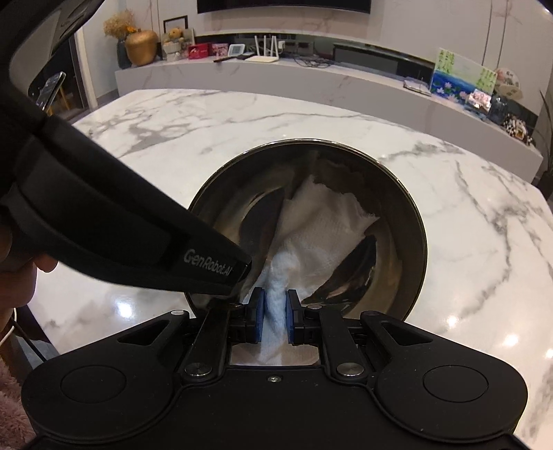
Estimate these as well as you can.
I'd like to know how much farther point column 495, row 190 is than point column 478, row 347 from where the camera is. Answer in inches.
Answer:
Point column 495, row 190 is 7.1 in farther back.
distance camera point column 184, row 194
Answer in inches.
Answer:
12.7 in from the camera.
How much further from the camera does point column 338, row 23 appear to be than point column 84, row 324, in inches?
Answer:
Close to 43.1 in.
